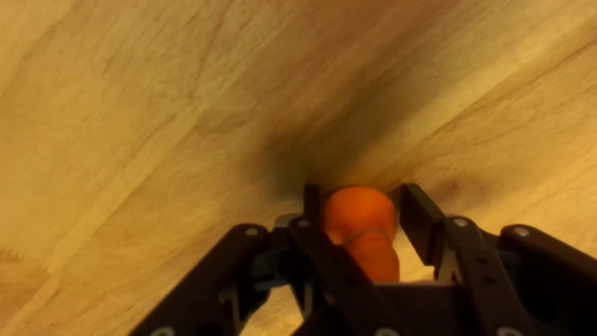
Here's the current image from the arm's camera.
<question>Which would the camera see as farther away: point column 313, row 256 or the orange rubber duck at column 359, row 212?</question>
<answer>The orange rubber duck at column 359, row 212.</answer>
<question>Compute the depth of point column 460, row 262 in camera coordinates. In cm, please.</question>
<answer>10 centimeters.</answer>
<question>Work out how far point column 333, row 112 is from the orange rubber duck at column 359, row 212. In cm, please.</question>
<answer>4 centimeters.</answer>
